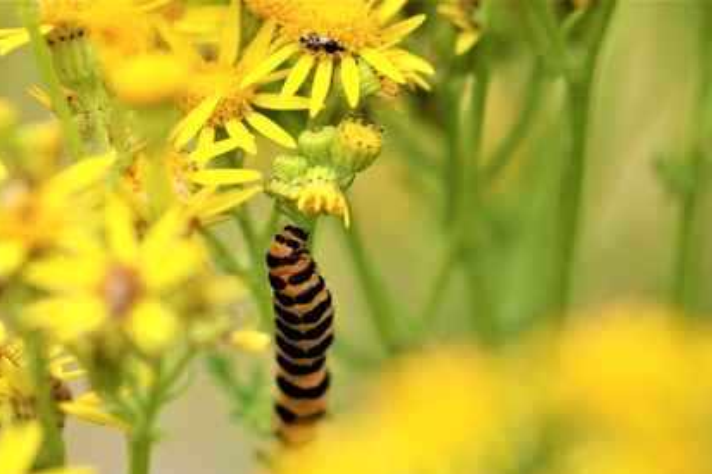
Does the unopened bud cluster at <324, 166> have a width larger than 2.5 centimetres? Yes or no?
No.
Estimate how far from the lens the unopened bud cluster at <324, 166> is. Use cm.
Around 17.2 centimetres.
